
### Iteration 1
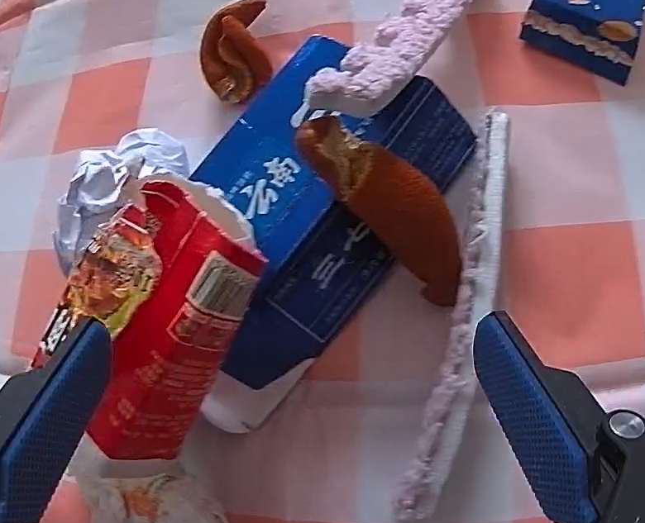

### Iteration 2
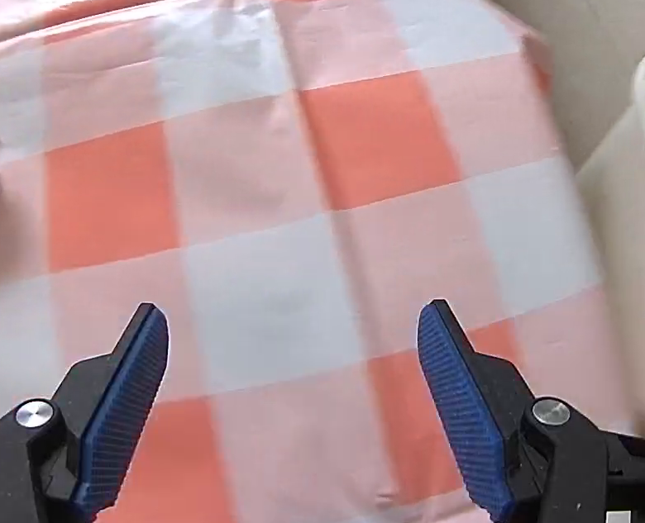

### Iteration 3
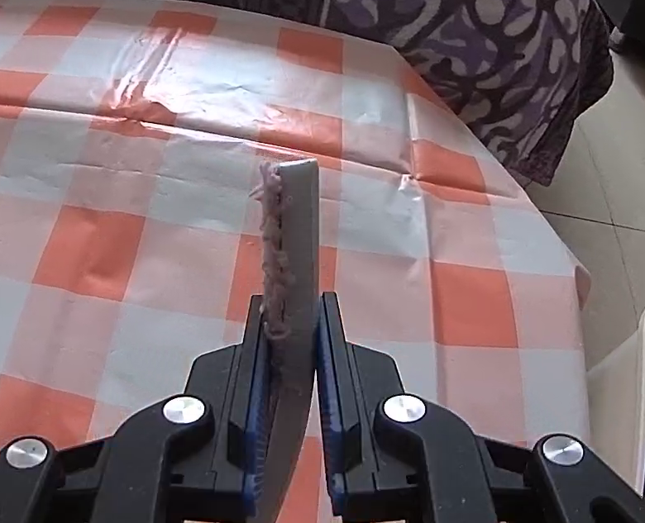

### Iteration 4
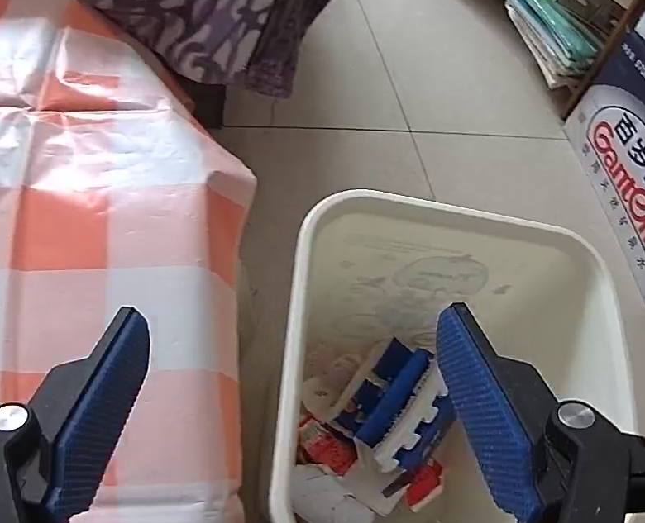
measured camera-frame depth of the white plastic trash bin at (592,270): 13 inches.
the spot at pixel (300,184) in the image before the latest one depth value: 4 inches.
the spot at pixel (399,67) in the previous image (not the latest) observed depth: 16 inches.
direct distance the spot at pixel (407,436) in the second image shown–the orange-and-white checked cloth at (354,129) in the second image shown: 5 inches.
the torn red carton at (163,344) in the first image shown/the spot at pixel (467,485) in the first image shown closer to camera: The torn red carton at (163,344) in the first image shown.
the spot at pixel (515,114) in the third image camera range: 18 inches.
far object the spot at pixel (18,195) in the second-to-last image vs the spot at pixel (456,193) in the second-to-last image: The spot at pixel (456,193) in the second-to-last image.
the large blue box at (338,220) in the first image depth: 7 inches.
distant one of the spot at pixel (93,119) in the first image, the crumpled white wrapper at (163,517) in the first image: The spot at pixel (93,119) in the first image.
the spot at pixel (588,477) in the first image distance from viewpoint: 3 inches.
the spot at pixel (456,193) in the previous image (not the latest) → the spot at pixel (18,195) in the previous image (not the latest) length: 12 inches.
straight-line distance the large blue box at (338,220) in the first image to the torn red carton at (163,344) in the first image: 3 inches.
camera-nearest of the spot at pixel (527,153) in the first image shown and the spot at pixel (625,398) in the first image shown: The spot at pixel (625,398) in the first image shown.
